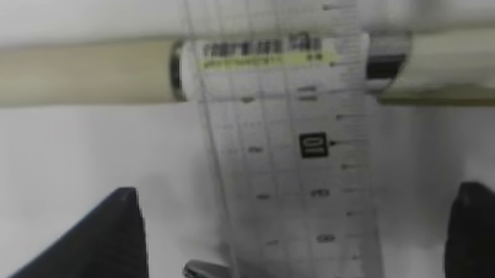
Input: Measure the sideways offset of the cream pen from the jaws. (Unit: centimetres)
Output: Left by 3.9 centimetres.
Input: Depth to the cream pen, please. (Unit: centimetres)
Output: Roughly 10.9 centimetres.
